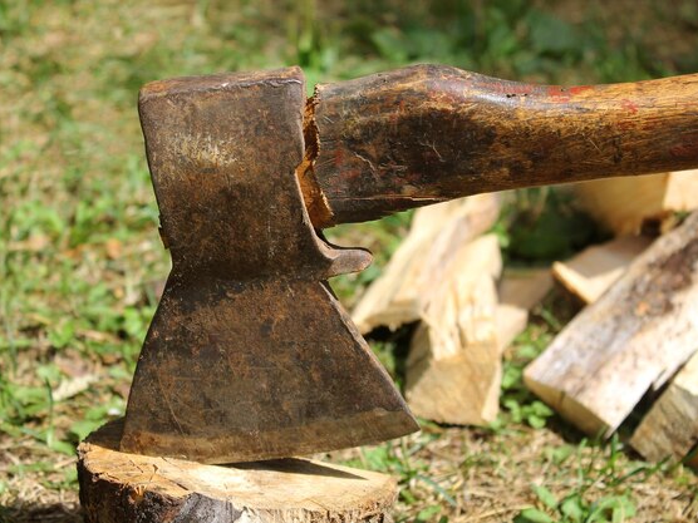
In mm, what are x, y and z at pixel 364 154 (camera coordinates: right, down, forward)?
(35, -238, 2290)

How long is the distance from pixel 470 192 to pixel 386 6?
3.91 metres

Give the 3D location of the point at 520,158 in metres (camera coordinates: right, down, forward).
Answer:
(0.38, -0.23, 2.30)

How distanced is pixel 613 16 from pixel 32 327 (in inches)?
159

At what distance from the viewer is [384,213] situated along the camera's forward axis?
237cm

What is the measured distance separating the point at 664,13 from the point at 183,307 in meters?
4.79

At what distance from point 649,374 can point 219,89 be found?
1.82 m

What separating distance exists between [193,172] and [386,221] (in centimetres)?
236

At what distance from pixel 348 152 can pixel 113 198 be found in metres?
2.41

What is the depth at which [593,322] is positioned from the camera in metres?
3.52

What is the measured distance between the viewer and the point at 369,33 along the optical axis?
226 inches

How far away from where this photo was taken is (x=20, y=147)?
182 inches

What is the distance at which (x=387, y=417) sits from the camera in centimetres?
234

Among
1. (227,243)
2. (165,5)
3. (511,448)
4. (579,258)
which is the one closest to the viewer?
(227,243)

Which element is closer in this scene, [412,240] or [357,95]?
[357,95]

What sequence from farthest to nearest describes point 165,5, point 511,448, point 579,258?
point 165,5 → point 579,258 → point 511,448

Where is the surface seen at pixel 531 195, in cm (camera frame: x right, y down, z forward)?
(82, -30, 460)

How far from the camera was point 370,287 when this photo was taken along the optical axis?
3998 mm

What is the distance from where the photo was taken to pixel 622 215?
4184 millimetres

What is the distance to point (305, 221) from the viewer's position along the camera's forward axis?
2.24 m

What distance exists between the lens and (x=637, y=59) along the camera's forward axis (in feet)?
18.4

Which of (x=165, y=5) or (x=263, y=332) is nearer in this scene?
(x=263, y=332)

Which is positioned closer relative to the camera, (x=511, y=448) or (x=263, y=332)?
(x=263, y=332)
